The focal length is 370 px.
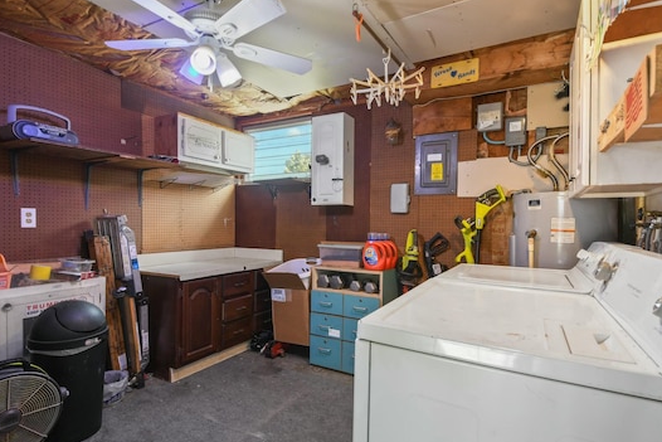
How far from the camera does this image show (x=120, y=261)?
2859 millimetres

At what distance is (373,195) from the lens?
3.60 m

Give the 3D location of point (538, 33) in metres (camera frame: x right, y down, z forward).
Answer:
(1.38, -1.25, 2.45)

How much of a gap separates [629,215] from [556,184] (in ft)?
2.00

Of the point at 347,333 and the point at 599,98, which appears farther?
the point at 347,333

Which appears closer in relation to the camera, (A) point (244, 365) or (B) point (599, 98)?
(B) point (599, 98)

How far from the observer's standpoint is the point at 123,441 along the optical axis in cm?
211

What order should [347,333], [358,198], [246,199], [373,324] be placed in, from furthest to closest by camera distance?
[246,199], [358,198], [347,333], [373,324]

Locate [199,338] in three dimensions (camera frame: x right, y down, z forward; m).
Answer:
(-1.11, 0.98, 3.07)

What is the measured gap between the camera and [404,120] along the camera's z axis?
11.3 ft

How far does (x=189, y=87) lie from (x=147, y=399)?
268 centimetres

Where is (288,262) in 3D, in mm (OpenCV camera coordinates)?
(-436, 426, 3763)

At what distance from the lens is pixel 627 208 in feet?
7.46

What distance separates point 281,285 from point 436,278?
195 cm

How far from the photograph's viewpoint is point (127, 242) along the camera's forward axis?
2.89m

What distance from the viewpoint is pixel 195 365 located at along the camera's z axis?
308cm

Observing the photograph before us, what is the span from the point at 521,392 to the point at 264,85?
10.2ft

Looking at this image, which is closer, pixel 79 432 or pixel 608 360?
pixel 608 360

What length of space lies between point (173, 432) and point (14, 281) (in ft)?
4.62

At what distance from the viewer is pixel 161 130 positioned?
3.31m

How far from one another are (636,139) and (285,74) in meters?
2.49

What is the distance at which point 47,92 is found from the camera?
269 cm

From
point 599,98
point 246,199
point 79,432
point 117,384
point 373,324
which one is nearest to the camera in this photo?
point 373,324
